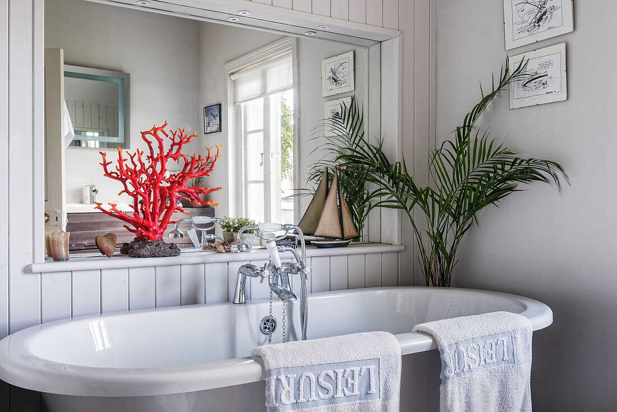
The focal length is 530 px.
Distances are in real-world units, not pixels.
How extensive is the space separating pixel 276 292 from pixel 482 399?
824 millimetres

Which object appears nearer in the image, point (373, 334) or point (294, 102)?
point (373, 334)

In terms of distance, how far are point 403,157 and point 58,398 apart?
182cm

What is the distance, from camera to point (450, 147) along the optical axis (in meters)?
2.67

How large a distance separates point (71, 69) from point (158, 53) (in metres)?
0.35

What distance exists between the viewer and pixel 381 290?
93.0 inches

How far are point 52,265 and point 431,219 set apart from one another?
5.57 ft

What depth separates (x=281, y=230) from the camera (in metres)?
2.32

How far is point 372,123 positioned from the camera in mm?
2723

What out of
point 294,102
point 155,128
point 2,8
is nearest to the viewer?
point 2,8

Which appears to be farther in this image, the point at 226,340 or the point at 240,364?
the point at 226,340

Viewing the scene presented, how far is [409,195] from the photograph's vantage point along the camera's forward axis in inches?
98.4

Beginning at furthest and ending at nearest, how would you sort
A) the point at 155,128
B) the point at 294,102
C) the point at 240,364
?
1. the point at 294,102
2. the point at 155,128
3. the point at 240,364

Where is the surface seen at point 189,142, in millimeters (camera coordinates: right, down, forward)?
(-509, -272, 2262)

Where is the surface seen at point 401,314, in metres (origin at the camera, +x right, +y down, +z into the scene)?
(0.41, 0.48, 2.33)

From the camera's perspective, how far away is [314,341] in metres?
1.44

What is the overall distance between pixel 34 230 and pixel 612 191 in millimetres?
2082

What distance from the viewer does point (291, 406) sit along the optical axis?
133 cm

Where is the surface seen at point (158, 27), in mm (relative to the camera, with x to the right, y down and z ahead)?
(-625, -744, 2205)

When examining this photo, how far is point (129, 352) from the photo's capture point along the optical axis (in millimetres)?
1853

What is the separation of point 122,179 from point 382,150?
1282mm

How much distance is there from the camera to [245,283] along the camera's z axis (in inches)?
87.1
